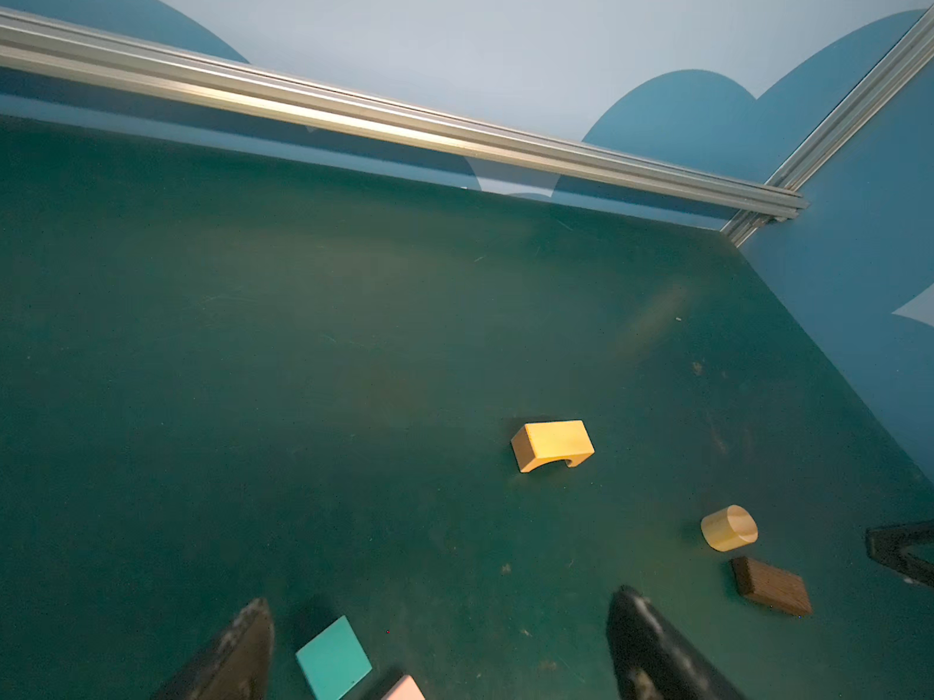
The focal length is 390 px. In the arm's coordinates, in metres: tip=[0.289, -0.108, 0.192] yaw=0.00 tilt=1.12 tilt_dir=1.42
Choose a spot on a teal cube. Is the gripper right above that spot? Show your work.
Teal cube: pixel (333, 657)
Spot straight below the gripper: (349, 660)
Offset right in the image: about -0.008 m
Offset up in the image: about 0.002 m
Image right, in the arm's axes = (cos(yaw), sin(yaw)) = (cos(0.00), sin(0.00)) = (1.000, 0.000)
Image up, in the arm's axes = (-sin(yaw), cos(yaw)) = (0.000, 1.000)
Move = offset right * image right + offset up * image up = -0.008 * (1.000, 0.000) + 0.002 * (0.000, 1.000) = (-0.008, 0.002) m
Goal = tip + move = (0.289, -0.108) + (-0.008, 0.002) = (0.281, -0.106) m
Length of the move = sqrt((-0.008)^2 + 0.002^2) = 0.008 m
Lined up (within 0.02 m)? 0.008 < 0.02, so yes
